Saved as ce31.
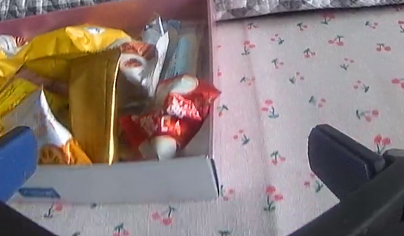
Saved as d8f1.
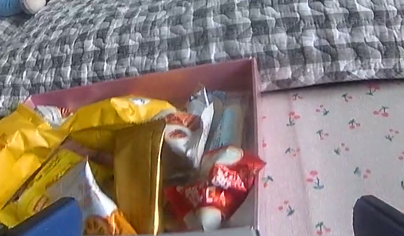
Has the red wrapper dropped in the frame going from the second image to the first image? No.
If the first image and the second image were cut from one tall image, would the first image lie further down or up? Down.
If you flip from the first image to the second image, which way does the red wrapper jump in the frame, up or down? Down.
